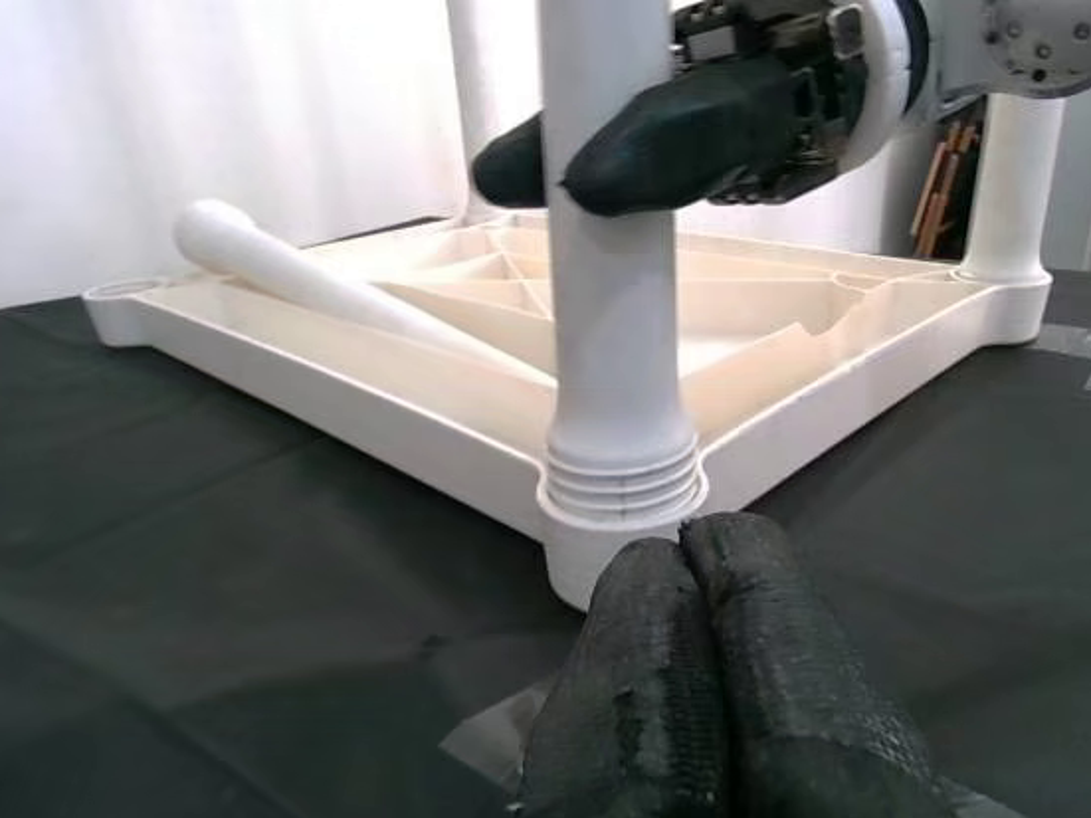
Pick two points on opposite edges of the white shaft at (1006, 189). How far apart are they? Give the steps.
Real size: about 3.7 cm
Edges: (979, 187), (1050, 194)
Size in pixels = sqrt((1050 - 979)^2 + (194 - 187)^2) = 71 px
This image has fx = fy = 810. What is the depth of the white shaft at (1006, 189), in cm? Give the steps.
Distance from the camera = focal length * real size / size in pixels = 810 * 3.7 / 71 = 42.2 cm
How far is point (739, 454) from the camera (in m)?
0.283
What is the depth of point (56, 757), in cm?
20.8
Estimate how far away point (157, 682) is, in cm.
23.3
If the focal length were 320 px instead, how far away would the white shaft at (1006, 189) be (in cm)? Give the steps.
Distance from the camera = focal length * real size / size in pixels = 320 * 3.7 / 71 = 16.7 cm
